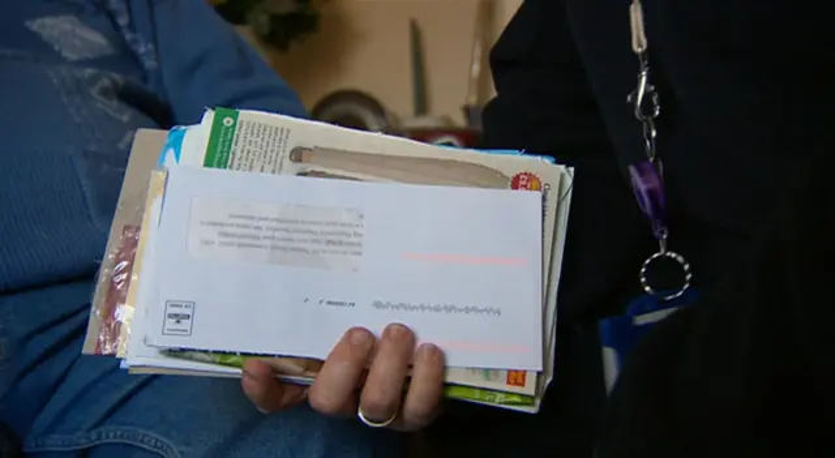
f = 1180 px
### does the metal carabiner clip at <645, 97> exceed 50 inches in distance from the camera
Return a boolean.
false

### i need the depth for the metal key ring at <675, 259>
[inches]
30.3 inches

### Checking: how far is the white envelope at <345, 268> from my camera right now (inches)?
28.1 inches

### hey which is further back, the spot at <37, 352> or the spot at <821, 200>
the spot at <37, 352>

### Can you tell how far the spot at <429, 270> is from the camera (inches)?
28.3 inches

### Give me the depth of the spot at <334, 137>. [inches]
29.0 inches

